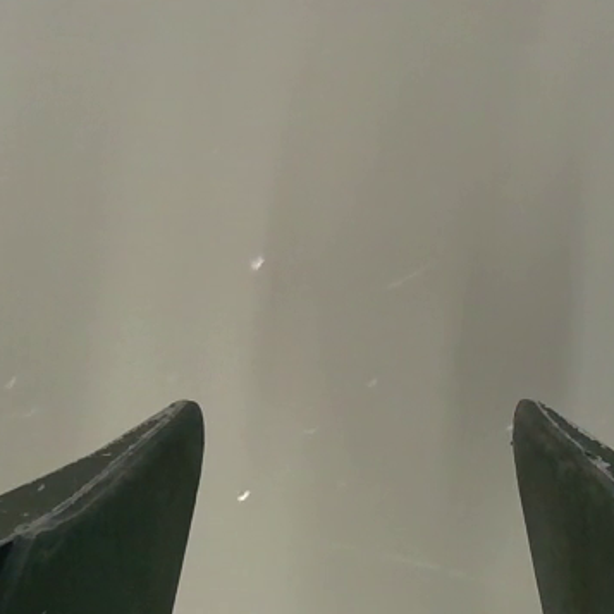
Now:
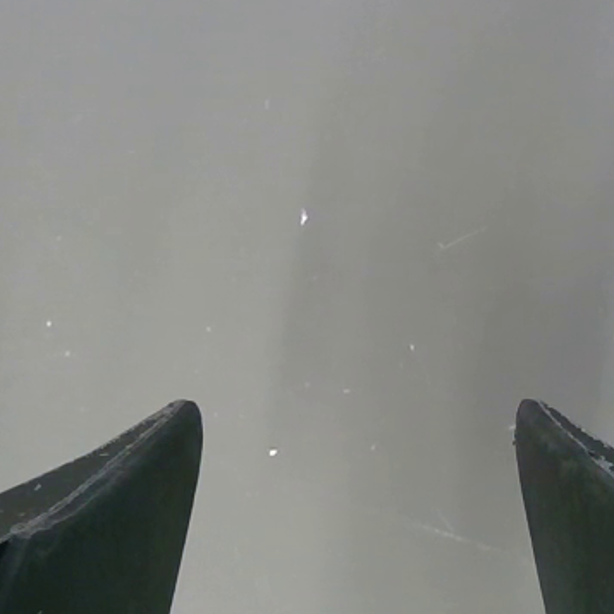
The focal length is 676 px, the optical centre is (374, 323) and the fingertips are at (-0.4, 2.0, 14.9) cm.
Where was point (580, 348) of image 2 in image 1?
[544, 361]
